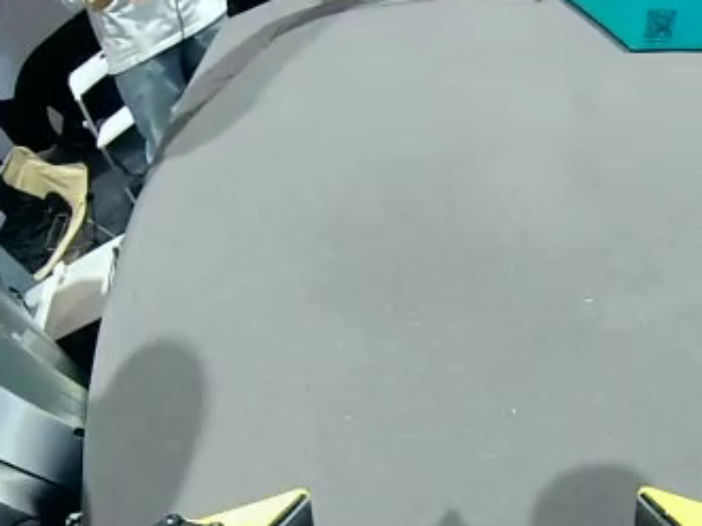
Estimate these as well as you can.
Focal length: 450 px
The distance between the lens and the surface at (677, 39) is 396 mm.
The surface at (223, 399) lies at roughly 300 mm from the camera.
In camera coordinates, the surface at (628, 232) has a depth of 274 mm.
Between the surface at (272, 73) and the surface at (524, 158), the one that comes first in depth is the surface at (524, 158).
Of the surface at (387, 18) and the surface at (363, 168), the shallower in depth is the surface at (363, 168).
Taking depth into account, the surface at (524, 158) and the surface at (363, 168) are 140 mm apart.
